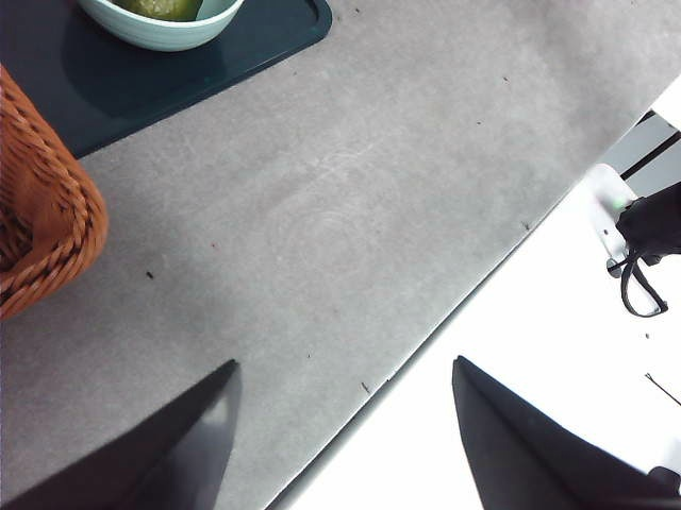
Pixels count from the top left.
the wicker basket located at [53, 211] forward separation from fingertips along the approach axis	5.3 inches
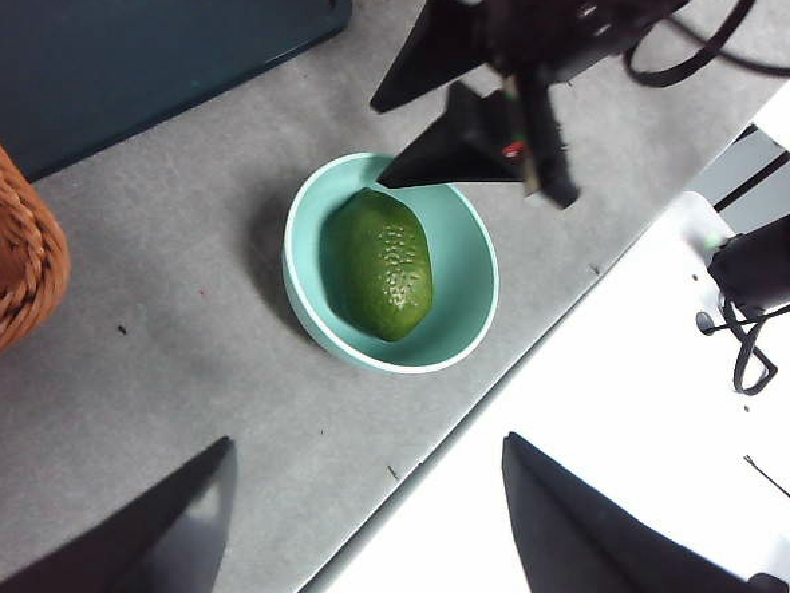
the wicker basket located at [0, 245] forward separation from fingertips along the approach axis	5.3 inches
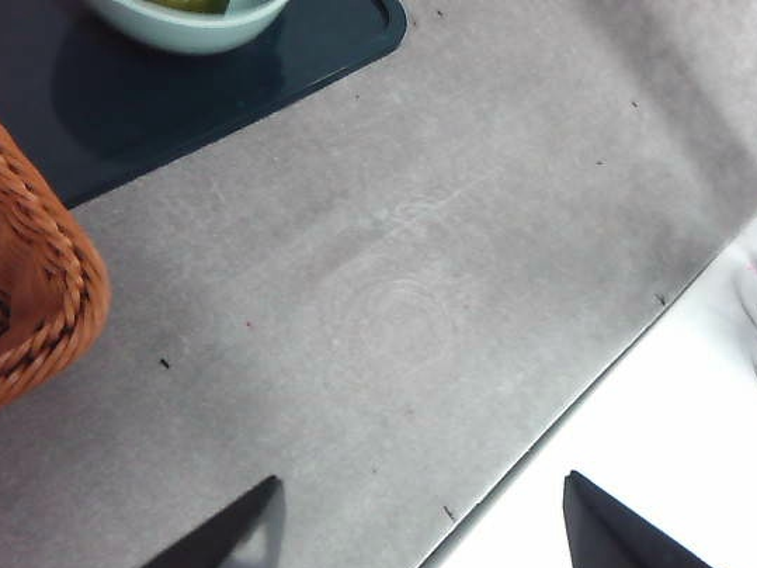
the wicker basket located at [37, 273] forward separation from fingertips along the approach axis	5.3 inches
